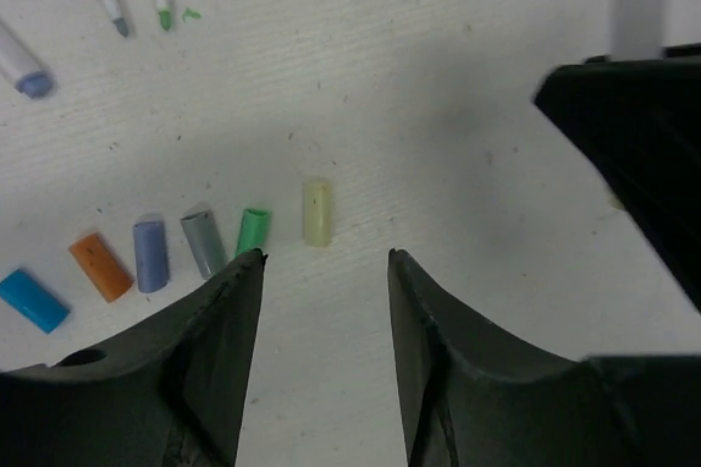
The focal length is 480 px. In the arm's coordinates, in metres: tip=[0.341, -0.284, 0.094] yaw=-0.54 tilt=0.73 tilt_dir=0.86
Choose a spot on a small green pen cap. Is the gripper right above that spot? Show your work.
Small green pen cap: pixel (254, 229)
Going straight down, the gripper lands at: (312, 208)
Gap right in the picture ≈ -0.027 m
Gap up in the picture ≈ -0.008 m
Picture right, in the arm's axes = (cos(yaw), sin(yaw)) = (cos(-0.54), sin(-0.54)) = (0.858, -0.514)
Picture up, in the arm's axes = (-sin(yaw), cos(yaw)) = (0.514, 0.858)
Move = gap right * picture right + gap up * picture up = -0.027 * (0.858, -0.514) + (-0.008) * (0.514, 0.858) = (-0.027, 0.007) m
New position = tip + move = (0.341, -0.284) + (-0.027, 0.007) = (0.314, -0.277) m
Length of the move = sqrt((-0.027)^2 + 0.007^2) = 0.028 m
Lined up (within 0.02 m)? 0.028 >= 0.02, so no
